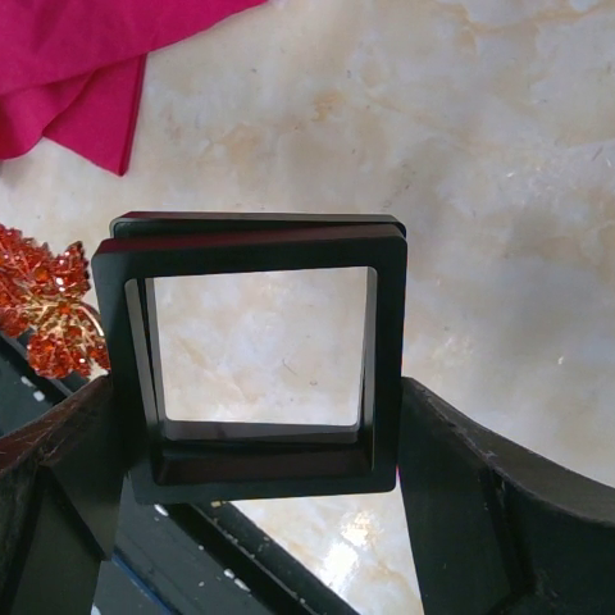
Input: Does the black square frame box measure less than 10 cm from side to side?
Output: Yes.
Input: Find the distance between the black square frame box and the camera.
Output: About 14.5 cm.
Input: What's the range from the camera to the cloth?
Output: About 30.3 cm.
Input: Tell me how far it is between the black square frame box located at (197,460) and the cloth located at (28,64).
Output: About 26.3 cm.
